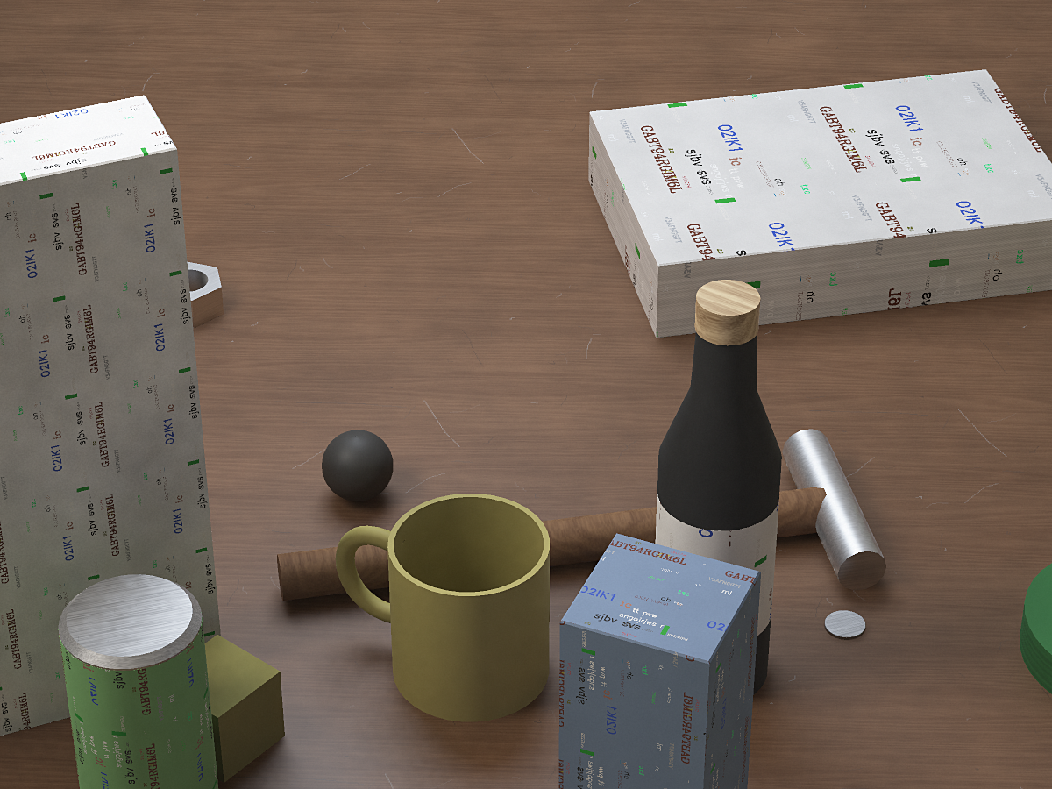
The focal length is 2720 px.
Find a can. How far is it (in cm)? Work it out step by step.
Location: (138, 685)
Endpoints: (67, 691), (207, 678)
Span in the image = √((207 − 67)² + (691 − 678)²) = 141 px
True span ≈ 6.5 cm
Depth = focal length × true span / span in the image = 2720 × 6.5 / 141 = 125.4 cm
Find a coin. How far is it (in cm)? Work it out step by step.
Location: (844, 625)
Endpoints: (824, 625), (865, 625)
Span in the image = 865 − 824 = 41 px
True span ≈ 2.2 cm
Depth = focal length × true span / span in the image = 2720 × 2.2 / 41 = 146.0 cm
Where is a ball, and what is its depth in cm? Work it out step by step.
Location: (357, 465)
Endpoints: (322, 465), (393, 465)
Span in the image = 393 − 322 = 71 px
True span ≈ 3.9 cm
Depth = focal length × true span / span in the image = 2720 × 3.9 / 71 = 149.4 cm
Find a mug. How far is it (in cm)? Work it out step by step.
Location: (462, 631)
Endpoints: (424, 502), (502, 716)
Span in the image = √((502 − 424)² + (716 − 502)²) = 228 px
True span ≈ 11.5 cm
Depth = focal length × true span / span in the image = 2720 × 11.5 / 228 = 137.2 cm
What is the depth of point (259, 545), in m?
1.488
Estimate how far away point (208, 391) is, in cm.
160.4
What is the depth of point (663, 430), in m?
1.573
